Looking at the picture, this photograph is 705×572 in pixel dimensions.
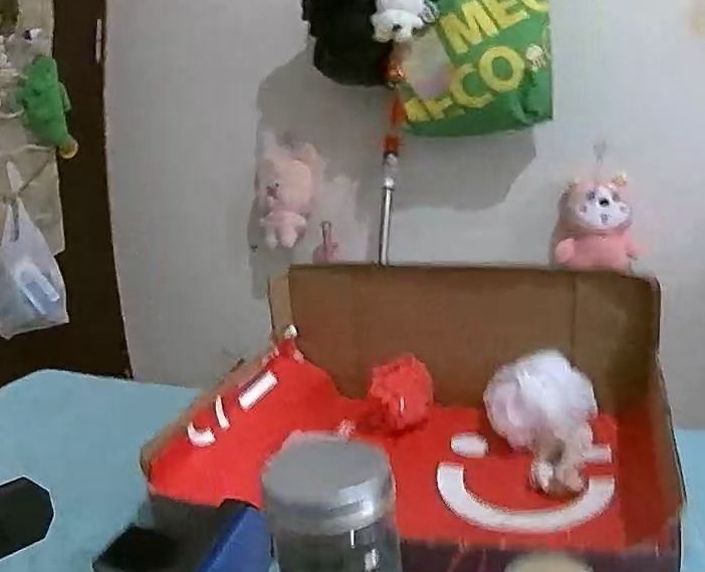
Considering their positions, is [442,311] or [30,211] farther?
[30,211]

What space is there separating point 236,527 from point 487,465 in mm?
401

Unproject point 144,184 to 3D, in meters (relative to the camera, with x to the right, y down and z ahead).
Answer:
(-0.634, -0.307, 1.777)

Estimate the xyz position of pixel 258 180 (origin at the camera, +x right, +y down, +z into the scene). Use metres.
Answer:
(-0.249, -0.273, 1.586)

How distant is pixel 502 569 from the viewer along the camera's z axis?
317 millimetres

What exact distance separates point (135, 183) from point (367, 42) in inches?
35.24

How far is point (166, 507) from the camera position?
401 mm

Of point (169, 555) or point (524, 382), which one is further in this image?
point (524, 382)

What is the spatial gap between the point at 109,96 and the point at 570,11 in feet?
4.392

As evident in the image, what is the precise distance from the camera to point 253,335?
173.8 centimetres

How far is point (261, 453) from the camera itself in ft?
1.633

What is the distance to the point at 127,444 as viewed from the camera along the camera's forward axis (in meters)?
0.562

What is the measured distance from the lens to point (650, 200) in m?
1.260

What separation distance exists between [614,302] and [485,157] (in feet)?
3.068

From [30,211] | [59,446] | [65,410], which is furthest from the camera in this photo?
[30,211]

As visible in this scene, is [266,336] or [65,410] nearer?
[65,410]

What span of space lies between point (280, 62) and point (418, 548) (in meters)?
1.419

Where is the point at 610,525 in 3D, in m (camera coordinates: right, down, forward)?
(0.169, 0.161, 0.368)

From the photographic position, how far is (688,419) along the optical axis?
4.354ft

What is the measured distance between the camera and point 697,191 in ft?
3.979

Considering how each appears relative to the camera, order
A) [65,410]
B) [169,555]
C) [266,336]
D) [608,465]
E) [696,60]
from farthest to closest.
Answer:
[266,336] → [696,60] → [65,410] → [608,465] → [169,555]

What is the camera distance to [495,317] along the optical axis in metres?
0.552

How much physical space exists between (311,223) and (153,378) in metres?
0.791
